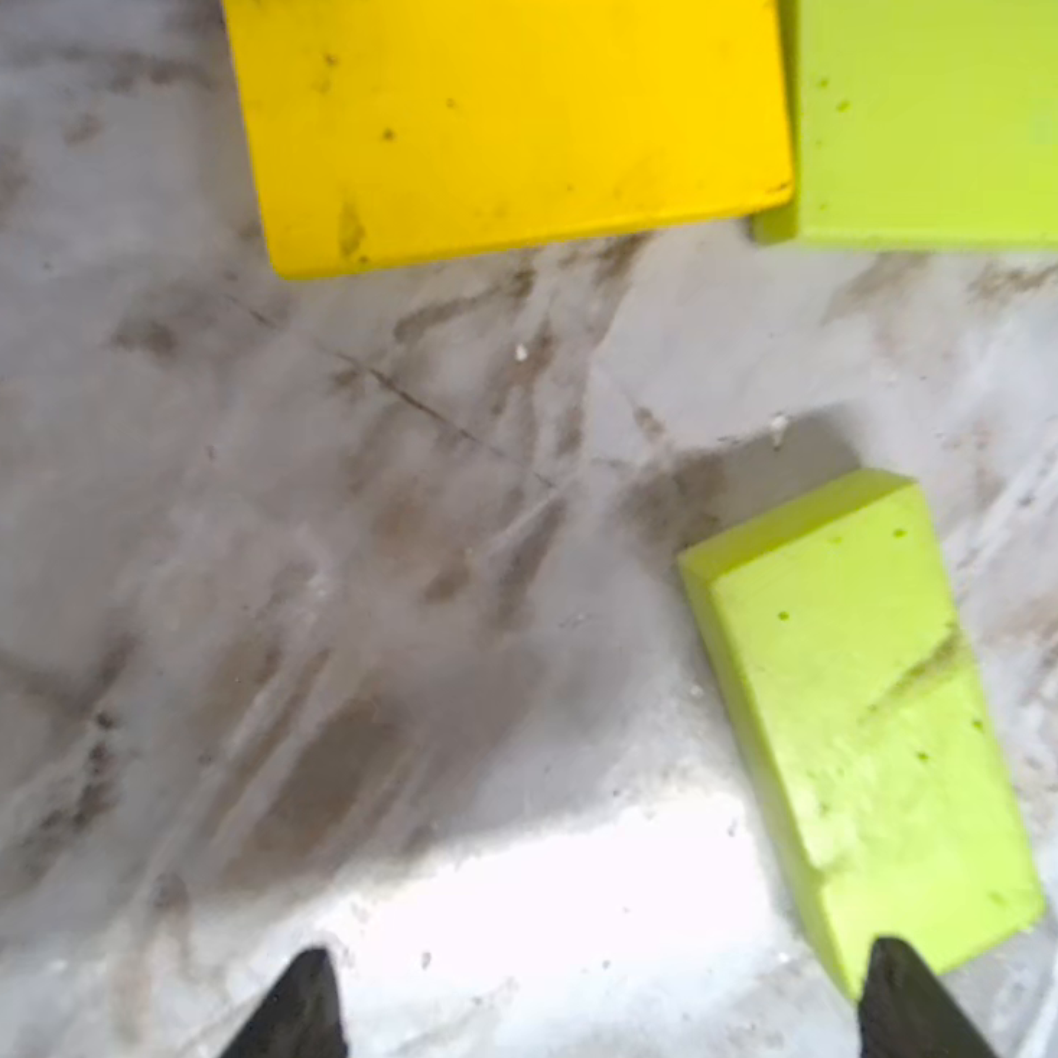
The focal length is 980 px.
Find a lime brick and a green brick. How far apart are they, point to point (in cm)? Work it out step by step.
Lime brick: pixel (1012, 111), depth ≈ 11.8 cm
Green brick: pixel (820, 593), depth ≈ 11.9 cm
Gap in the image plane ≈ 5.9 cm
Depth gap = 11.9 − 11.8 = 0.1 cm
Distance = √(gap in the image plane² + depth gap²) = √(5.9² + 0.1²) = 5.9 cm
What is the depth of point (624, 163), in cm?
10.8
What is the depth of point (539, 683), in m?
0.128
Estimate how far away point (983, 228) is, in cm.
11.9
